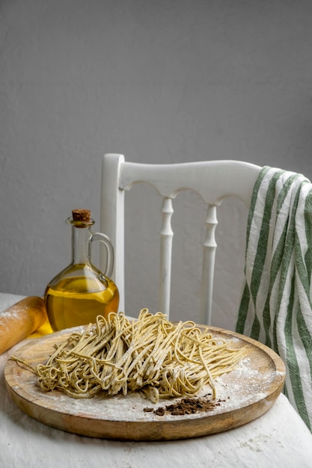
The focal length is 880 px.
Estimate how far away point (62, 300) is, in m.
1.332
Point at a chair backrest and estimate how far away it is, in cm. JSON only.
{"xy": [167, 188], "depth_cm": 156.4}
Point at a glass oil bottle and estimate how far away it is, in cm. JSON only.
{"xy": [81, 279], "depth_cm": 134.4}
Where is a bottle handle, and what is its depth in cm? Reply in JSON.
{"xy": [108, 250], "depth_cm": 145.7}
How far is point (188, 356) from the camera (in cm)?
116.6
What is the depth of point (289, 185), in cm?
140.0
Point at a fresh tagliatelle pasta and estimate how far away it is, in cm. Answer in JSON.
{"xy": [138, 358], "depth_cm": 111.8}
